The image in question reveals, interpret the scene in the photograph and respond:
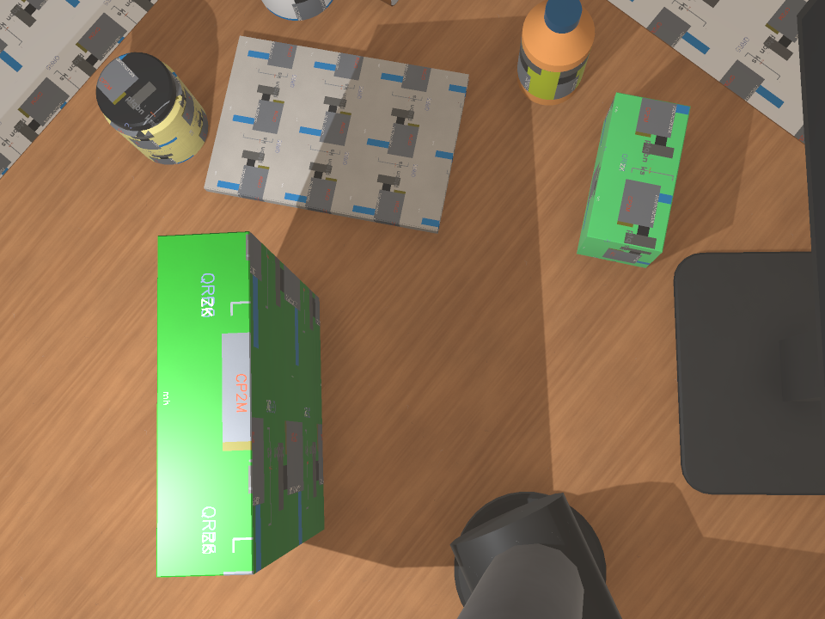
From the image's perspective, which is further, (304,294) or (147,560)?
(147,560)

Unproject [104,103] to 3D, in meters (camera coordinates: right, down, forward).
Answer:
(-0.267, -0.179, 0.793)

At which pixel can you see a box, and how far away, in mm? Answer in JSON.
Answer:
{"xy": [235, 407], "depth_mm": 572}

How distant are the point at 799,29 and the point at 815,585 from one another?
47.7cm

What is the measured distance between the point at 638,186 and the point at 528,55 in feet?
0.49

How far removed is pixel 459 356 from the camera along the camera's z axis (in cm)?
85.4

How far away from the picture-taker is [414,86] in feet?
2.89

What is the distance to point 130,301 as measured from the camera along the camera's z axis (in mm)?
880

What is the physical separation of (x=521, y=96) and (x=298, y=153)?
222 mm

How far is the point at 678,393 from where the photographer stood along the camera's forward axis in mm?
834

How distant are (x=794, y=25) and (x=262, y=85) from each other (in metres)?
1.22

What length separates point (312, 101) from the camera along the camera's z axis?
885mm

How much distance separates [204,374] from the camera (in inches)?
22.68

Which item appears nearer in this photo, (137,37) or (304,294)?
(304,294)

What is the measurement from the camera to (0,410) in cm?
87.2

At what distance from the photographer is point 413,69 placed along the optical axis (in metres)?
0.88

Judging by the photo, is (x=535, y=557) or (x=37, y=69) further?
(x=37, y=69)

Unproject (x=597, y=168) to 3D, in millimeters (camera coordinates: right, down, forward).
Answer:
(167, -127, 827)
